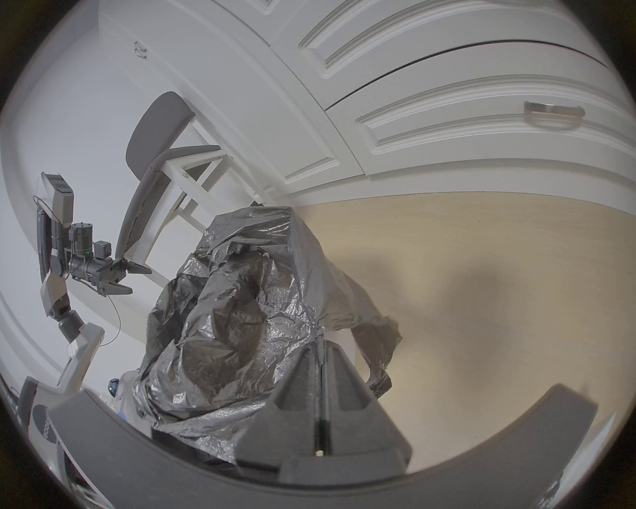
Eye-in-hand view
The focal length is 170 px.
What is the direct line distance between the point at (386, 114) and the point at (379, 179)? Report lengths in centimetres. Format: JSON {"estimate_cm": 17.0}
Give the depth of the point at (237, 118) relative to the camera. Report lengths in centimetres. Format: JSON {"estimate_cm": 43.0}
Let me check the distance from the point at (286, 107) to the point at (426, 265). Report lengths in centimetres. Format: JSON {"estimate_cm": 46.0}
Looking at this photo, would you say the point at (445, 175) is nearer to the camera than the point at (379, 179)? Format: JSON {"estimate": true}
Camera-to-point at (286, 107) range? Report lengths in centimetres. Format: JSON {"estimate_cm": 33.0}
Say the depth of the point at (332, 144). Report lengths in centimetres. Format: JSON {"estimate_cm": 37.3}
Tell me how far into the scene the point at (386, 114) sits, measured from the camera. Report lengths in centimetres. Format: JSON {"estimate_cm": 24.3}
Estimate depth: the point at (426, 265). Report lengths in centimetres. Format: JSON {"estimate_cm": 26.1}
